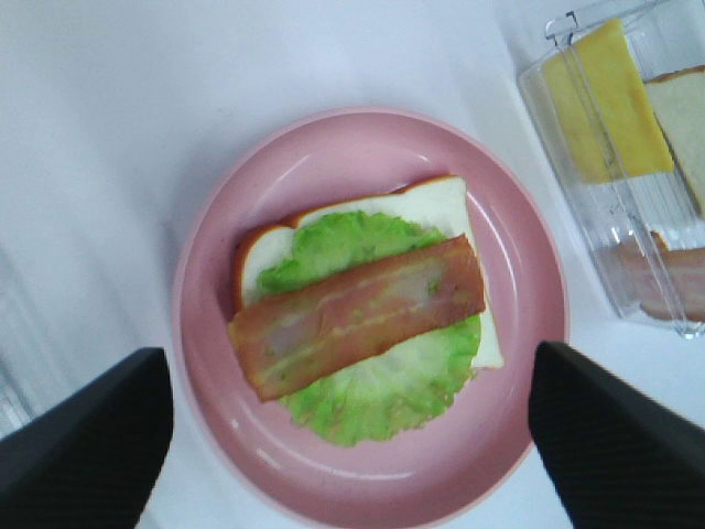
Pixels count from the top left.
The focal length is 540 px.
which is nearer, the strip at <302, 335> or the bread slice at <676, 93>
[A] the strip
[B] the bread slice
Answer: A
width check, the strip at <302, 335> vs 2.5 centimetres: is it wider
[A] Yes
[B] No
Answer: A
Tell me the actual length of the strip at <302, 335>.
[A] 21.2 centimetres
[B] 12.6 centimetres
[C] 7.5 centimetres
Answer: B
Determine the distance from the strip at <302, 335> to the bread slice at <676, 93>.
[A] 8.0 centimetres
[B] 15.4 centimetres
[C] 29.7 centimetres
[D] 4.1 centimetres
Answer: C
